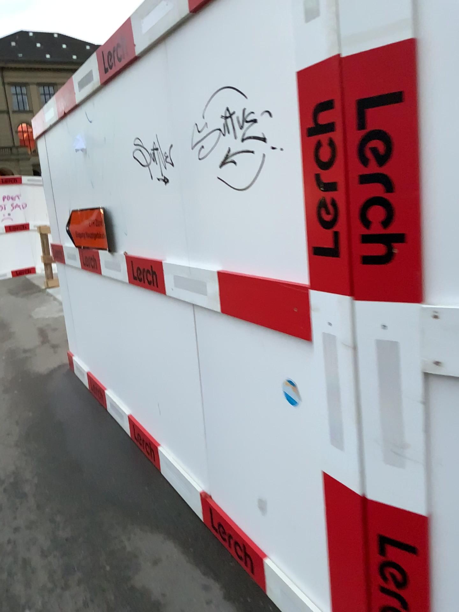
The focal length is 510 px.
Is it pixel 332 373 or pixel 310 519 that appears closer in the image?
pixel 332 373

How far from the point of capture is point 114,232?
108 inches

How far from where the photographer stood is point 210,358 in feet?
6.30

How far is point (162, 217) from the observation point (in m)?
2.10

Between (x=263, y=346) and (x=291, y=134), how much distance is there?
0.64m

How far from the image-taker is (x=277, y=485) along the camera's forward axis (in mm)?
1637

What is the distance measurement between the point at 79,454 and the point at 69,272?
1593mm

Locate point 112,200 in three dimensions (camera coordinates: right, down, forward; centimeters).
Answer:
(-61, -52, 267)

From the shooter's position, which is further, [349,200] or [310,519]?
[310,519]

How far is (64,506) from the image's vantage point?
2.42m

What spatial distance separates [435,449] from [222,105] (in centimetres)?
110

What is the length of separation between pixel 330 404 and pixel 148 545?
1274 mm

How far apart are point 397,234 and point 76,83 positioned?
244 centimetres

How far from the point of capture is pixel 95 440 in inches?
121

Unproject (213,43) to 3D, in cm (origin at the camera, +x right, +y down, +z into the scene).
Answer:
(-5, -76, 150)

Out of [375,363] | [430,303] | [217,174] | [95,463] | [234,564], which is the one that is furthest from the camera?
[95,463]

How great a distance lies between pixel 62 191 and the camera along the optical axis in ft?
12.6

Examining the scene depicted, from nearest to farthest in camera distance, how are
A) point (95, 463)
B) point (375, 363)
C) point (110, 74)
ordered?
point (375, 363)
point (110, 74)
point (95, 463)

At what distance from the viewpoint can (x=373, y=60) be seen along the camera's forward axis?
3.26 feet

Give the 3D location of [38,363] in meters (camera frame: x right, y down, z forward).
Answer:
(-1.70, 0.57, 4.54)

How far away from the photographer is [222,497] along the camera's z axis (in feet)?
6.71

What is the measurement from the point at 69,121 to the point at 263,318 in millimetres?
2409

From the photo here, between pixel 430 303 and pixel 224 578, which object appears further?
pixel 224 578
